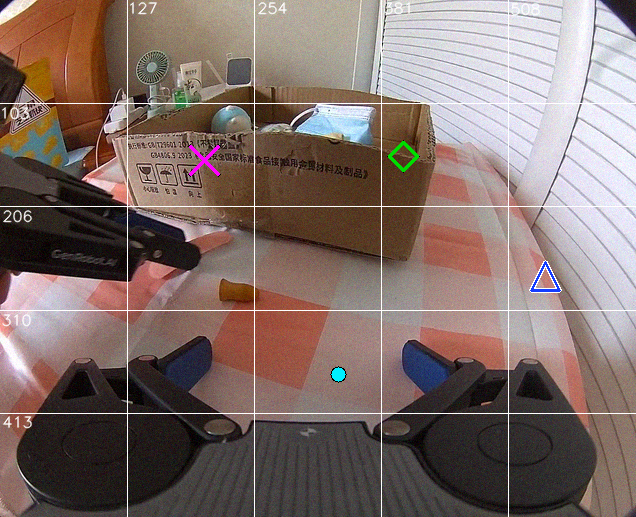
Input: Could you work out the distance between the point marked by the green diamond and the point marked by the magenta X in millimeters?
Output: around 131 mm
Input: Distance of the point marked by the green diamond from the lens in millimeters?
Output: around 146 mm
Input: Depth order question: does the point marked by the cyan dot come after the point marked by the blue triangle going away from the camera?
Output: no
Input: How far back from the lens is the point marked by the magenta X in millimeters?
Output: around 187 mm
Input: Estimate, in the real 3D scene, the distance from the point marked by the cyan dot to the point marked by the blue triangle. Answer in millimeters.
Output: around 201 mm
